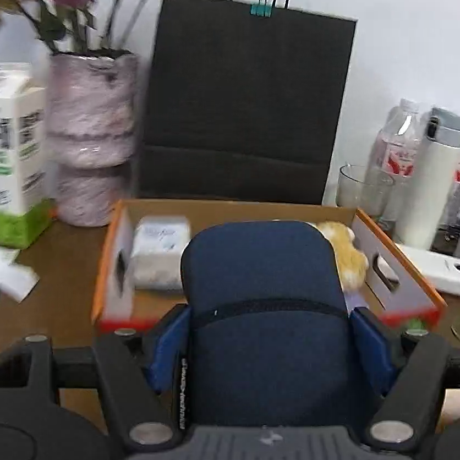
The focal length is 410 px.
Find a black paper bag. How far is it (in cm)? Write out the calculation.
Position in the image: (250, 107)
Endpoints: (146, 92), (338, 122)
Size in pixels = √((338 − 146)² + (122 − 92)²) = 194 px
Physical size ≈ 24.6 cm
Distance = focal length × physical size ÷ size in pixels = 410 × 24.6 ÷ 194 = 52.0 cm
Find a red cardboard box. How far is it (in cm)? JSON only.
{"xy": [112, 284], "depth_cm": 35.4}
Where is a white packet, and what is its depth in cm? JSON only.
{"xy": [162, 245], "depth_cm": 42.5}
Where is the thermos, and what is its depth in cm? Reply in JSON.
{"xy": [434, 173], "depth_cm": 54.8}
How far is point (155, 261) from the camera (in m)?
0.413
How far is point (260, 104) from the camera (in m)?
0.507
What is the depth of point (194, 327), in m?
0.130
